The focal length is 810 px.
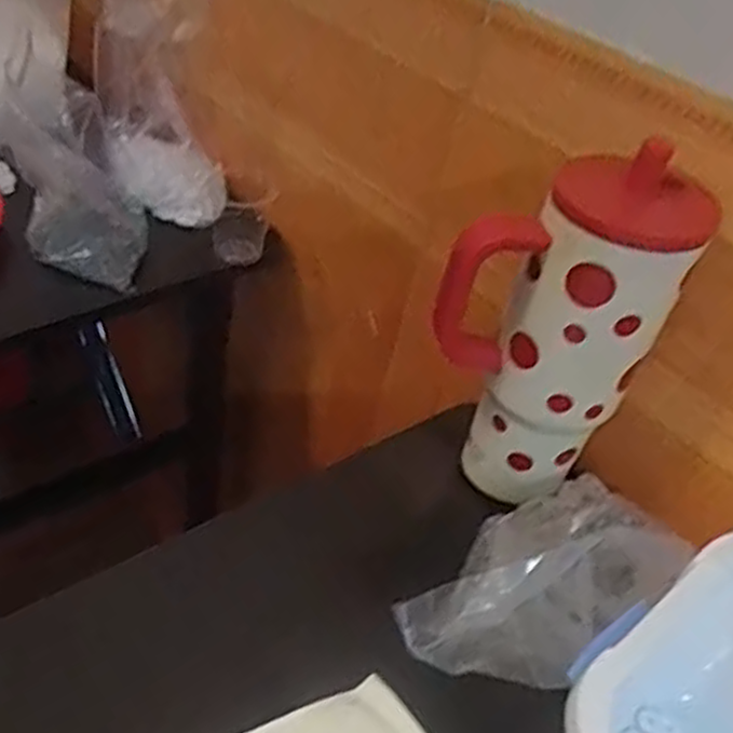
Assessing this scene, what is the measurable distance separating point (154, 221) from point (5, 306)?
17.3 centimetres

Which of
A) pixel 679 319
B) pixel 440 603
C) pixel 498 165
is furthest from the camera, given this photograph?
pixel 498 165

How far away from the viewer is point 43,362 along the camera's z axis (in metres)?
0.997

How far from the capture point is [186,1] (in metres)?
0.748

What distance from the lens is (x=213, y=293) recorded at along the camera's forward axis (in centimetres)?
81.2

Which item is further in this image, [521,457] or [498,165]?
[498,165]

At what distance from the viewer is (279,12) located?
75.8 cm

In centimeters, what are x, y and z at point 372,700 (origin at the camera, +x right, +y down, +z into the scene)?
(0.4, 18.4, 43.1)

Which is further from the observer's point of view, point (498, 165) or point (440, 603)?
point (498, 165)

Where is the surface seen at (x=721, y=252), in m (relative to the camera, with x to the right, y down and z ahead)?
(0.198, -0.061, 0.514)

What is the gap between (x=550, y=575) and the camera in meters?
0.406

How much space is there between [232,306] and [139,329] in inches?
13.56

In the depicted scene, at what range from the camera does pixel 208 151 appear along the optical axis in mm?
879

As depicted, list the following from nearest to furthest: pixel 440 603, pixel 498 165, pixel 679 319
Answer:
1. pixel 440 603
2. pixel 679 319
3. pixel 498 165

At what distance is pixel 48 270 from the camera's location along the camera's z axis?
74.5 cm

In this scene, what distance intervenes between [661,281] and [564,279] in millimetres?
48

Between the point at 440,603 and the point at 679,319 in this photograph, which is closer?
the point at 440,603

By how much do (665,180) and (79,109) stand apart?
511 millimetres

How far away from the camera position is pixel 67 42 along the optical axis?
873mm

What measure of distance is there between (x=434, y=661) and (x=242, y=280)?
489 mm

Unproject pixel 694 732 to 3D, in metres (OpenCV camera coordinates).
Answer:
(0.181, 0.206, 0.460)

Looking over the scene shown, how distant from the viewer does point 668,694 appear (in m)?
0.466

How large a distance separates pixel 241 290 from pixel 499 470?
35.9 cm
